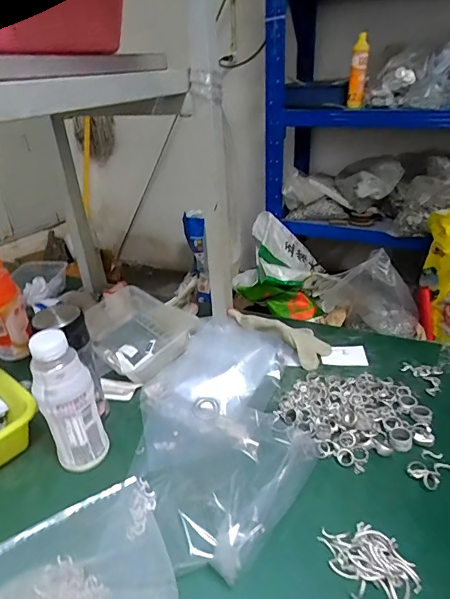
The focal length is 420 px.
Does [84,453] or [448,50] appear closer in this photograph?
[84,453]

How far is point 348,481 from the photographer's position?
50.8cm

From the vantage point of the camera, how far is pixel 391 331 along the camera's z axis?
5.159 ft

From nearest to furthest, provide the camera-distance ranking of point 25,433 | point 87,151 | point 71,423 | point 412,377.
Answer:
point 71,423 → point 25,433 → point 412,377 → point 87,151

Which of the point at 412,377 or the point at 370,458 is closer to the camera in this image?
the point at 370,458

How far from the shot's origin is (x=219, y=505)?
461 mm

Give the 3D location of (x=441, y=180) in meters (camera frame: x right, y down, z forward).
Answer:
(0.824, -0.453, 1.583)

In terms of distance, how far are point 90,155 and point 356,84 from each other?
1.617 metres

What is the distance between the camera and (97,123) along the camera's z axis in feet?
7.911

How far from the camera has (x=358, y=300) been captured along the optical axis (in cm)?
165.5

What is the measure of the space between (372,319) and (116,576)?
1375mm

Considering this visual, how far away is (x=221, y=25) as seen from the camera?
197.6cm

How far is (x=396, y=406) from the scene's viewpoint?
0.600 metres

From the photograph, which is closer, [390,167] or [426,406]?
[426,406]

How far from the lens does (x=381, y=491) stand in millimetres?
494

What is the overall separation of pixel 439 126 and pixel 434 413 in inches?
57.64

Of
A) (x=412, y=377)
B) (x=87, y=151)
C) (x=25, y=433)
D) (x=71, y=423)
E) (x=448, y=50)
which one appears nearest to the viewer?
(x=71, y=423)

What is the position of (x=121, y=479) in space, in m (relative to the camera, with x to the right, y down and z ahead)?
(-0.132, 0.231, 0.531)

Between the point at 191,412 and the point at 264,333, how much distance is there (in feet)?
0.646

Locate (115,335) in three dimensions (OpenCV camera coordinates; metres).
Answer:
(-0.211, 0.069, 0.804)

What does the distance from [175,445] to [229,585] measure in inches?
7.64

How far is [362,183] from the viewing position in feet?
5.756

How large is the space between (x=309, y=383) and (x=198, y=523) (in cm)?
29.6
